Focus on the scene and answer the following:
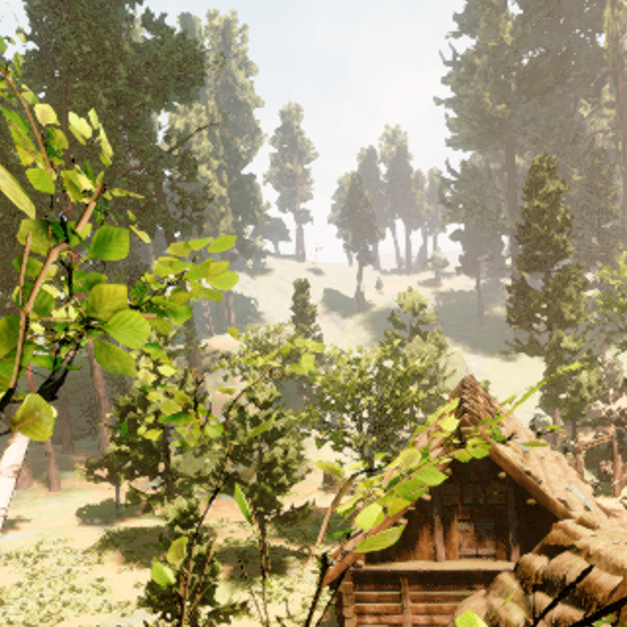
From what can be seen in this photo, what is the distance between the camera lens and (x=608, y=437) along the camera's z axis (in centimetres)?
3393

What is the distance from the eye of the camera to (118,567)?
2813 cm

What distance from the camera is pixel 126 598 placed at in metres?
25.8

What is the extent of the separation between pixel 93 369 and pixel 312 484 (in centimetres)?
2114

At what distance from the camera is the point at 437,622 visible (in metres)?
17.2

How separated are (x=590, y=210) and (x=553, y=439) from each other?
3957 cm

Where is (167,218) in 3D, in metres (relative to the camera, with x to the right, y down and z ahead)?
(-13.65, -8.15, 60.90)

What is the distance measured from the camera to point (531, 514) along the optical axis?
1697cm

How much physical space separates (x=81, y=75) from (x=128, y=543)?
42046 mm

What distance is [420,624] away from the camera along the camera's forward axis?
681 inches

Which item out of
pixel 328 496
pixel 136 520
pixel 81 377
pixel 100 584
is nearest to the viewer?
pixel 100 584

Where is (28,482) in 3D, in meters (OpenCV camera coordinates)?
(-22.14, 13.35, 46.68)

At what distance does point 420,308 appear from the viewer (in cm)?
5297

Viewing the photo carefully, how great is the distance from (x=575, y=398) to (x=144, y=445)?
2936 cm

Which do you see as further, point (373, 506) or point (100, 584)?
point (100, 584)

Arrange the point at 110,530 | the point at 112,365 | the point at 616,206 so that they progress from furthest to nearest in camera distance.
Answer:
the point at 616,206 → the point at 110,530 → the point at 112,365

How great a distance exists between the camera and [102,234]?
4750 mm

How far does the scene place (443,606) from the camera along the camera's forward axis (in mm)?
17114

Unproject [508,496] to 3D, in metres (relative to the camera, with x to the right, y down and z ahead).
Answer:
(5.47, 5.23, 17.00)

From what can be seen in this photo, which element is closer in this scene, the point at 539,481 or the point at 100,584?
the point at 539,481

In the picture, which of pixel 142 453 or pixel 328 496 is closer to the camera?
pixel 142 453

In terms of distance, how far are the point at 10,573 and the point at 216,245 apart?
29487mm

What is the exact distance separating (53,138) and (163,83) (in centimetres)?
6178
